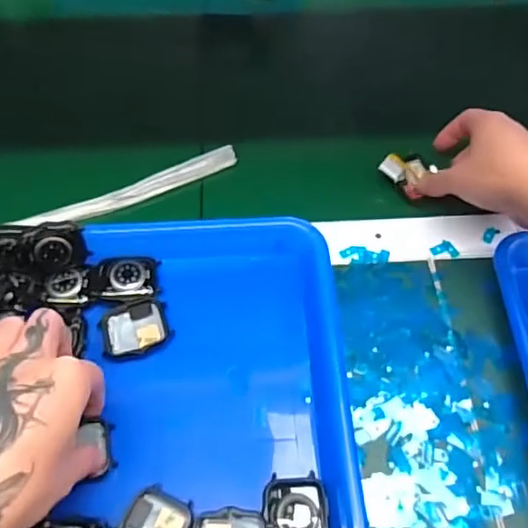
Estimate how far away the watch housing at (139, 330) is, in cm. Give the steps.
Endpoints: (102, 336), (167, 322)
Real size ~ 4.8 cm
Size in pixels = sqrt((167 - 102)**2 + (336 - 322)**2) = 66 px
Focal length ~ 550 px
Distance = focal length * real size / size in pixels = 550 * 4.8 / 66 = 40.0 cm
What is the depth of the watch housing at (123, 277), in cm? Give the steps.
Endpoints: (88, 280), (158, 280)
Real size ~ 5.2 cm
Size in pixels = 158 - 88 = 70 px
Distance = focal length * real size / size in pixels = 550 * 5.2 / 70 = 40.9 cm
